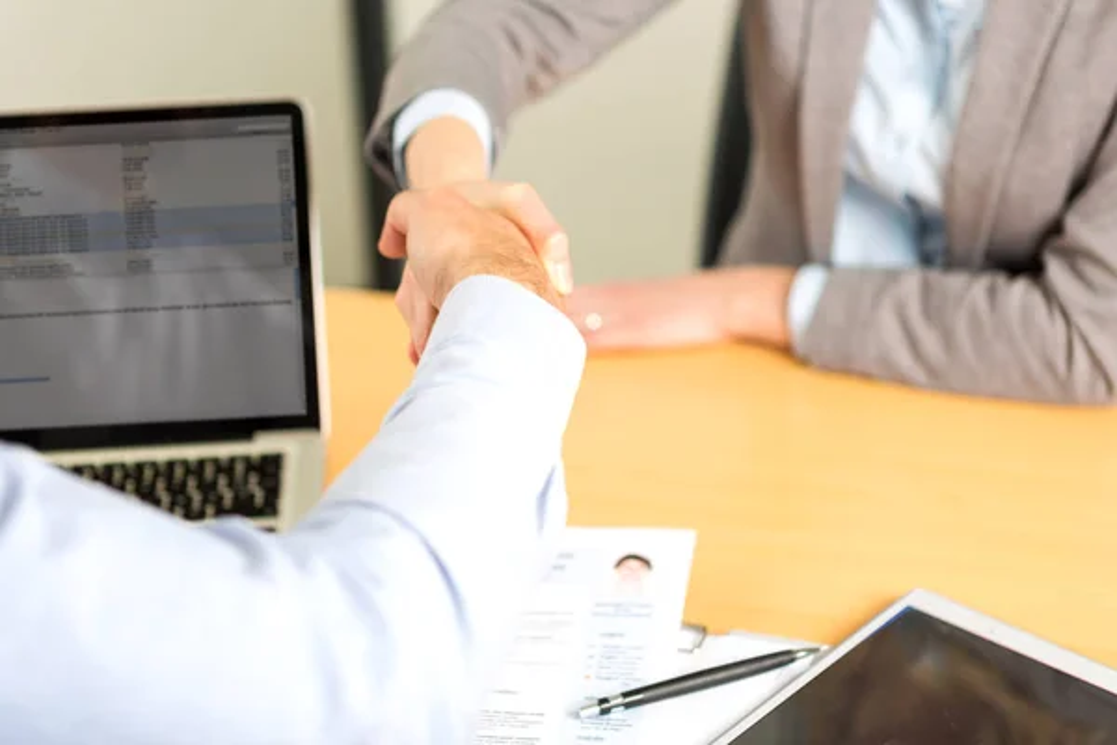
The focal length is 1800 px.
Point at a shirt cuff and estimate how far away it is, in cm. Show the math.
Location: (511, 336)
Opposite edges: (444, 302), (581, 371)
Size in the image = √((581 - 444)² + (371 - 302)²) = 153 px
Physical size ≈ 8.2 cm
Distance from the camera = focal length · physical size / size in the image = 1800 · 8.2 / 153 = 96.5 cm
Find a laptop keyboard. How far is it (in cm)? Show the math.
Location: (198, 485)
Opposite edges: (67, 468), (278, 488)
Size in the image = √((278 - 67)² + (488 - 468)²) = 212 px
Physical size ≈ 14.4 cm
Distance from the camera = focal length · physical size / size in the image = 1800 · 14.4 / 212 = 122.3 cm
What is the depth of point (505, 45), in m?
1.46
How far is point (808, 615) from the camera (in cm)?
115.1
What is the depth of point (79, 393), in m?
1.25
